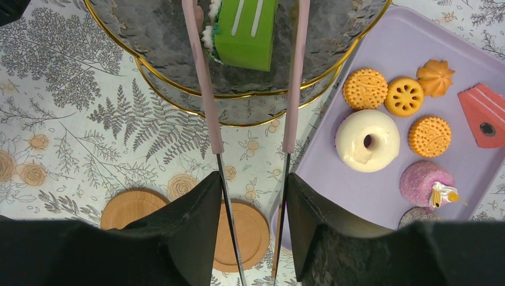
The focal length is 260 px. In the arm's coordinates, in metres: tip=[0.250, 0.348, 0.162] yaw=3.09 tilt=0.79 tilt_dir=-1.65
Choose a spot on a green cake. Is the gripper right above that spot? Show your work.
Green cake: pixel (237, 36)
Where the gripper would land: (251, 150)
Error right in the picture ≈ -0.008 m
Error up in the picture ≈ 0.078 m
Picture right, in the arm's axes = (cos(yaw), sin(yaw)) = (cos(3.09), sin(3.09)) = (-0.999, 0.052)
Picture up, in the arm's axes = (-sin(yaw), cos(yaw)) = (-0.052, -0.999)
Move = error right × picture right + error up × picture up = -0.008 × (-0.999, 0.052) + 0.078 × (-0.052, -0.999) = (0.004, -0.078) m
Goal = tip + move = (0.250, 0.348) + (0.004, -0.078) = (0.254, 0.270) m
Distance to move = √(0.004² + (-0.078)²) = 0.078 m
Lined up (within 0.02 m)? 0.078 ≥ 0.02, so no
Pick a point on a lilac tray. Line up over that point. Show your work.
Lilac tray: pixel (407, 41)
Where the gripper would land: (251, 150)
Error right in the picture ≈ 0.182 m
Error up in the picture ≈ 0.127 m
Picture right, in the arm's axes = (cos(yaw), sin(yaw)) = (cos(3.09), sin(3.09)) = (-0.999, 0.052)
Picture up, in the arm's axes = (-sin(yaw), cos(yaw)) = (-0.052, -0.999)
Move = error right × picture right + error up × picture up = 0.182 × (-0.999, 0.052) + 0.127 × (-0.052, -0.999) = (-0.188, -0.117) m
Goal = tip + move = (0.250, 0.348) + (-0.188, -0.117) = (0.062, 0.231) m
Distance to move = √((-0.188)² + (-0.117)²) = 0.221 m
Already lined up (within 0.02 m)? 0.221 ≥ 0.02, so no
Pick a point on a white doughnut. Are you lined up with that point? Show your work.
White doughnut: pixel (367, 122)
Where the gripper would land: (251, 150)
Error right in the picture ≈ 0.123 m
Error up in the picture ≈ 0.032 m
Picture right, in the arm's axes = (cos(yaw), sin(yaw)) = (cos(3.09), sin(3.09)) = (-0.999, 0.052)
Picture up, in the arm's axes = (-sin(yaw), cos(yaw)) = (-0.052, -0.999)
Move = error right × picture right + error up × picture up = 0.123 × (-0.999, 0.052) + 0.032 × (-0.052, -0.999) = (-0.125, -0.026) m
Goal = tip + move = (0.250, 0.348) + (-0.125, -0.026) = (0.125, 0.322) m
Distance to move = √((-0.125)² + (-0.026)²) = 0.128 m
Lined up (within 0.02 m)? 0.128 ≥ 0.02, so no
